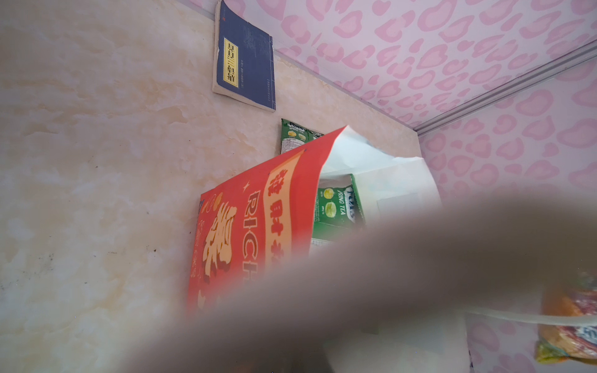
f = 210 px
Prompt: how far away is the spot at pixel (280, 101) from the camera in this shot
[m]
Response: The spot at pixel (280, 101) sits about 0.470 m away.

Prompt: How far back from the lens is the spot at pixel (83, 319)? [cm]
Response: Around 23.0 cm.

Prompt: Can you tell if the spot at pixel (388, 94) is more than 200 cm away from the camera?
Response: no

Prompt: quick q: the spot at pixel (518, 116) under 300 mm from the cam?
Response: no

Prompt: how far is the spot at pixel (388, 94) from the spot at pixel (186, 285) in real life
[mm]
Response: I get 737 mm.

